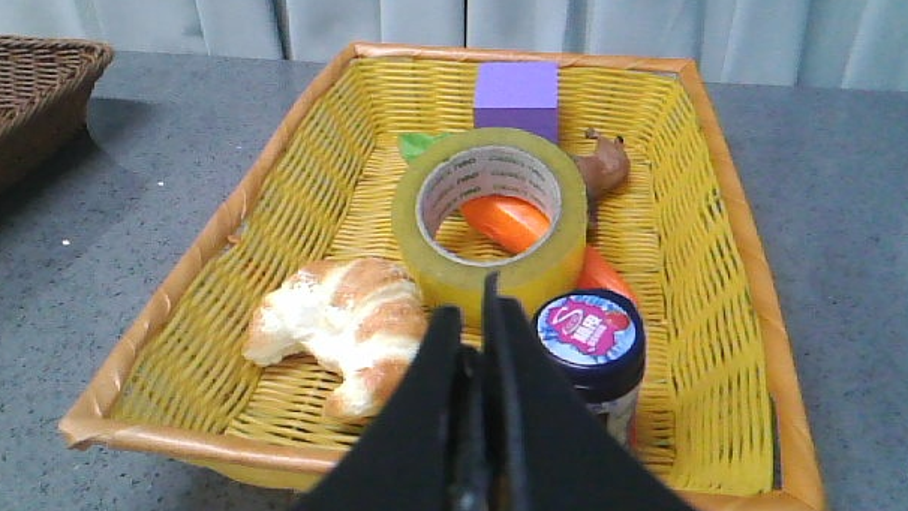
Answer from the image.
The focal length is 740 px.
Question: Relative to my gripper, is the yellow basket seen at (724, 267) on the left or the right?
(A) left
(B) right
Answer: B

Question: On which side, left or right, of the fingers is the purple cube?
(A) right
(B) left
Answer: A

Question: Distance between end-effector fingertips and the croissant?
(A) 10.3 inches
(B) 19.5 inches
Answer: A

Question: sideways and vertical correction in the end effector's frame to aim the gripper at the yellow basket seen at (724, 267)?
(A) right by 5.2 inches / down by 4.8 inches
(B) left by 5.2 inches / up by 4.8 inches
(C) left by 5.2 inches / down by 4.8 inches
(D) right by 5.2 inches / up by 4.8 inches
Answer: A

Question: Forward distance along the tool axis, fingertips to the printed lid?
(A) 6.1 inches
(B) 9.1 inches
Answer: A

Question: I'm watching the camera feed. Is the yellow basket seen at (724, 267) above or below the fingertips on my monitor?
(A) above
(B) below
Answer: A

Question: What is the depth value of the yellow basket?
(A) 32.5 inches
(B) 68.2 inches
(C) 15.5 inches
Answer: C

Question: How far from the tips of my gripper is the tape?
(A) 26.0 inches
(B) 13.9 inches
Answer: B

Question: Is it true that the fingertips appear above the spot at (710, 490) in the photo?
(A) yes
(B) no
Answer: A

